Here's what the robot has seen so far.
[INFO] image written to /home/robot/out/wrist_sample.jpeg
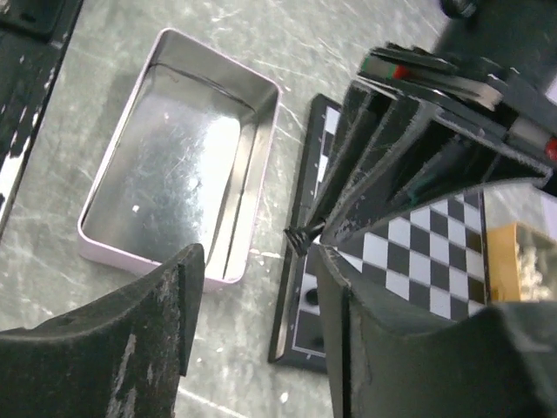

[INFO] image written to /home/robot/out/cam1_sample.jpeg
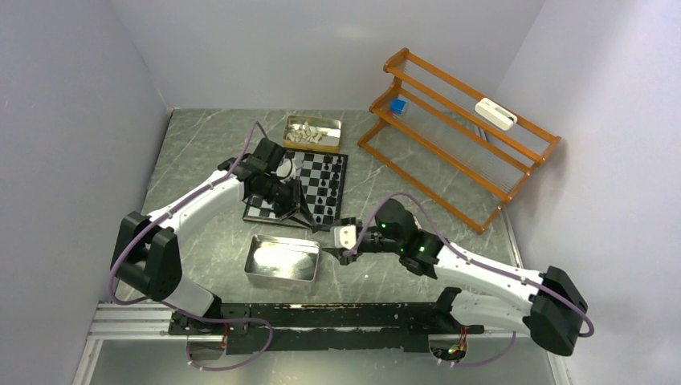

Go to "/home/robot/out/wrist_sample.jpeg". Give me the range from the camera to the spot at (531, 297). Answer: roughly 48.9 centimeters
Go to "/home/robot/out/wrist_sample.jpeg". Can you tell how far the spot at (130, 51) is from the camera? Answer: roughly 33.9 centimeters
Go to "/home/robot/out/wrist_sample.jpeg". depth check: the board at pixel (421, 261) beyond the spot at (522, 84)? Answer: yes
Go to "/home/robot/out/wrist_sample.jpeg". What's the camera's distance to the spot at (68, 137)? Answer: roughly 29.0 centimeters
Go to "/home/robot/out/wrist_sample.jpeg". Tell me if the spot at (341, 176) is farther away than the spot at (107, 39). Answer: no
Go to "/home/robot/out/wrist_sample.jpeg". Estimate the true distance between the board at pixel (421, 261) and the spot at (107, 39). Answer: roughly 38.2 centimeters
